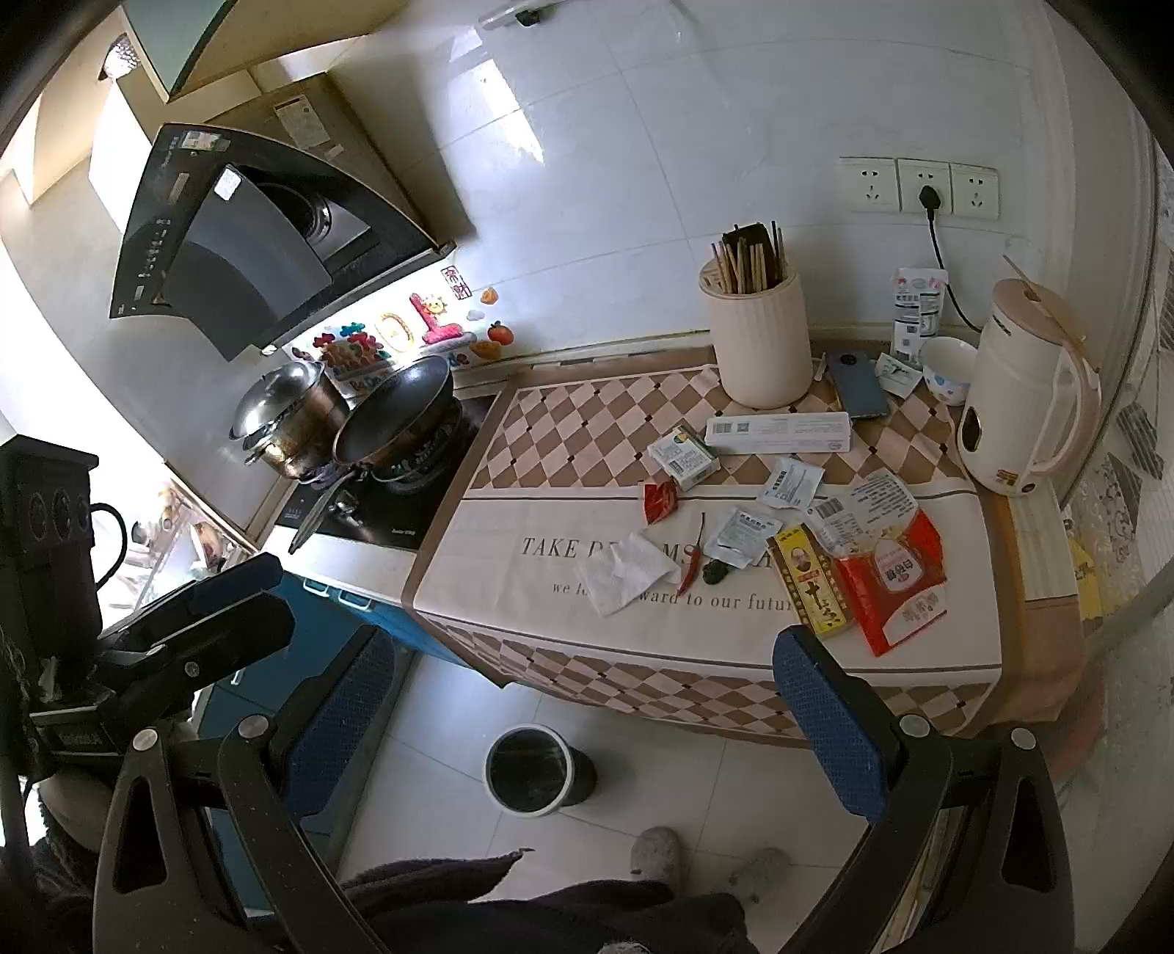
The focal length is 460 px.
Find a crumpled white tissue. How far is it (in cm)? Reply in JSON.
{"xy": [630, 572], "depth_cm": 61.6}
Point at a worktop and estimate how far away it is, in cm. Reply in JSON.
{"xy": [749, 663], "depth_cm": 49.6}
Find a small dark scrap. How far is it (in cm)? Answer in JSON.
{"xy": [715, 572], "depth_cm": 58.1}
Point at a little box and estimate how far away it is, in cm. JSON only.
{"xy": [684, 457], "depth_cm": 68.8}
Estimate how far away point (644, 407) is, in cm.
78.8
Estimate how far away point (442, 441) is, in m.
0.88
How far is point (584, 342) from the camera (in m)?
0.89
